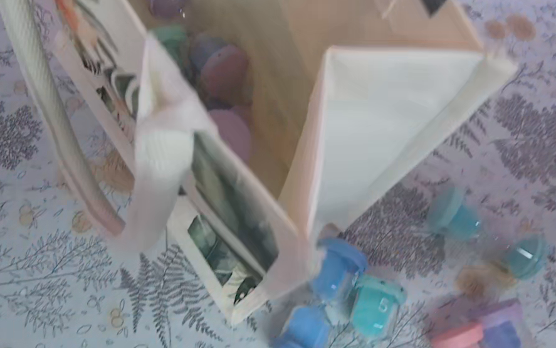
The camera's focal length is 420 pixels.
The canvas bag seen at (390, 111) from the spot at pixel (445, 96), distance? (Unit: meters)

0.020 m.

The spot at pixel (131, 291) from the spot at pixel (380, 254), distance? (Unit: meters)

0.219 m.

The spot at pixel (513, 283) from the spot at pixel (155, 164), distance? (Unit: meters)

0.388 m.

The spot at pixel (434, 345) from the spot at pixel (1, 181), distance? (Unit: meters)

0.383 m.

What is the distance between the camera and the canvas bag seen at (390, 111)? (Unit: meters)

0.161 m.

